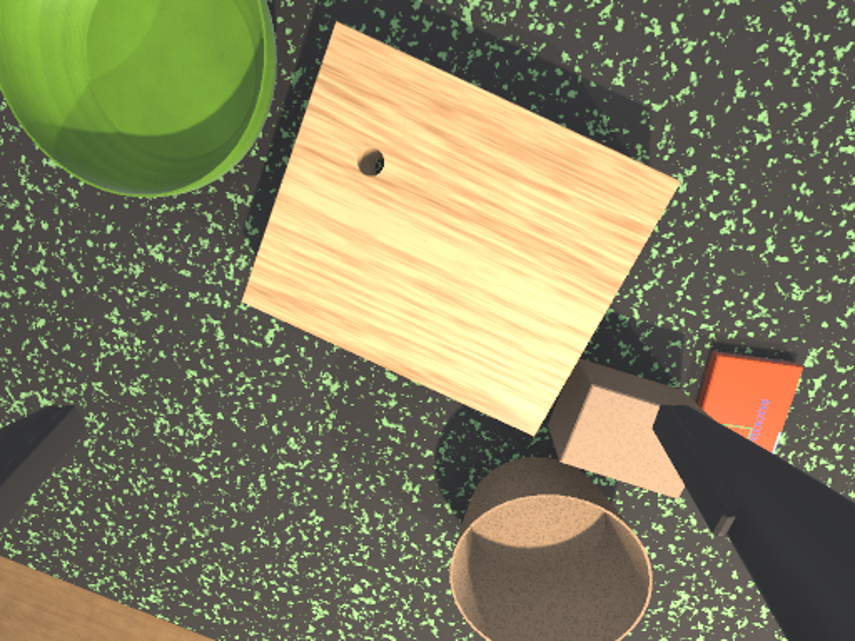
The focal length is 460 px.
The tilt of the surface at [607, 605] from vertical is 10°.
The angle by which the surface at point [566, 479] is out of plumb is 11°.
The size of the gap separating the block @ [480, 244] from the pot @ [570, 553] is 1 inch.
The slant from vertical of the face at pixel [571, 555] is 89°.
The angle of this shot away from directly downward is 15°.
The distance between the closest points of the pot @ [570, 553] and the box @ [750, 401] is 2 inches.
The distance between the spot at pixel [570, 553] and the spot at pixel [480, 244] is 9 inches.
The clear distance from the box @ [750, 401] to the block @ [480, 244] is 3 inches.
